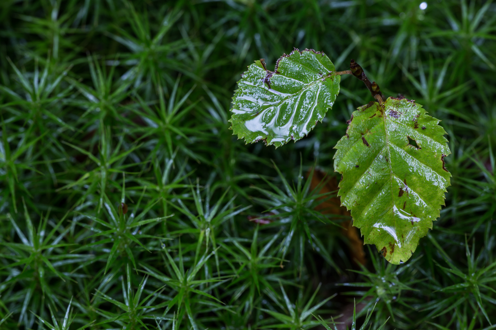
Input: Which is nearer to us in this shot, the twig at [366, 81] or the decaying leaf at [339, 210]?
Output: The twig
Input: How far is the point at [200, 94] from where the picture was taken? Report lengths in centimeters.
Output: Approx. 21 cm
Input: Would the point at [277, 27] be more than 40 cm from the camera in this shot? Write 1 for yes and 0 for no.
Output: 0
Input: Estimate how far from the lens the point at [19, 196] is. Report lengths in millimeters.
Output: Approx. 188 mm
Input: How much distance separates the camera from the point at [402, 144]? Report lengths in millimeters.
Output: Approx. 149 mm
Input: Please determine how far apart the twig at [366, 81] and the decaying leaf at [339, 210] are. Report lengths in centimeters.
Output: Approx. 6 cm
